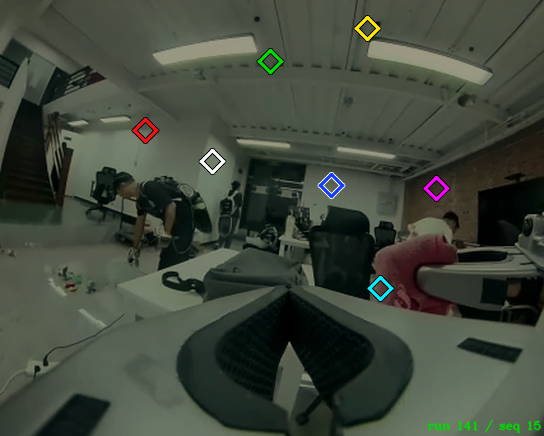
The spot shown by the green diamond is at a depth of 1.96 m.
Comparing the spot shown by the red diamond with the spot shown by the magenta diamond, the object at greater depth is the spot shown by the red diamond.
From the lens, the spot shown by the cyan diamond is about 0.18 m away.
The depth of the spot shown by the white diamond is 3.95 m.
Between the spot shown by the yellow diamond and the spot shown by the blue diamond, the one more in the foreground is the spot shown by the yellow diamond.
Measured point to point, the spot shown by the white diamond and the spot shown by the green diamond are 2.47 m apart.
